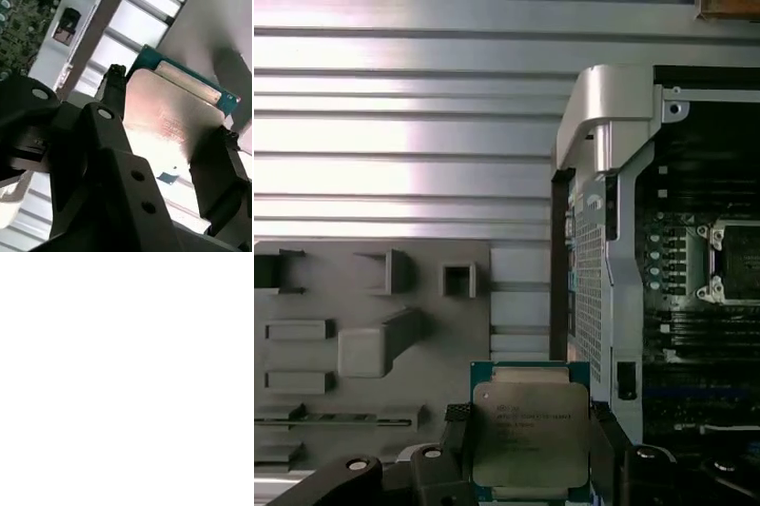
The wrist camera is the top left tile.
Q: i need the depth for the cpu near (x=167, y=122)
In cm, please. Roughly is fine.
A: 15 centimetres
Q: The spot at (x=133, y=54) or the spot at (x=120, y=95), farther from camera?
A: the spot at (x=133, y=54)
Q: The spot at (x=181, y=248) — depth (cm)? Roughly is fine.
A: 7 centimetres
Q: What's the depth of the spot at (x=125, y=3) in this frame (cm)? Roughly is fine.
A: 35 centimetres
